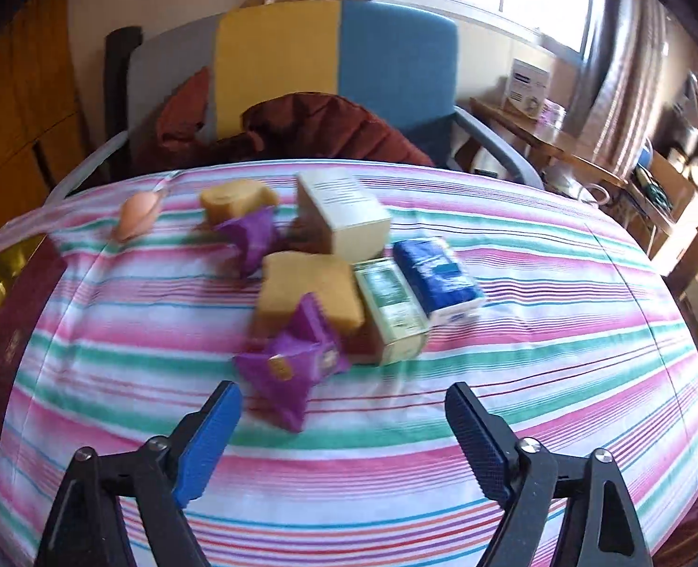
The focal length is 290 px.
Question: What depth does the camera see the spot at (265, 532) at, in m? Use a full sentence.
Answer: The spot at (265, 532) has a depth from the camera of 0.104 m.

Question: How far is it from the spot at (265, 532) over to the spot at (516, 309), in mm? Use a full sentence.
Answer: The spot at (265, 532) and the spot at (516, 309) are 253 mm apart.

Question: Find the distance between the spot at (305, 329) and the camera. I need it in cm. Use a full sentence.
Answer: The spot at (305, 329) has a depth from the camera of 15.7 cm.

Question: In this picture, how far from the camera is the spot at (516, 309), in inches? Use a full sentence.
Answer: The spot at (516, 309) has a depth from the camera of 8.9 in.

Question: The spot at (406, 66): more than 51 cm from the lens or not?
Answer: yes

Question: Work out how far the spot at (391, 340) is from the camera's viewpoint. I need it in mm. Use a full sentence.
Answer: From the viewpoint of this photo, the spot at (391, 340) is 166 mm away.

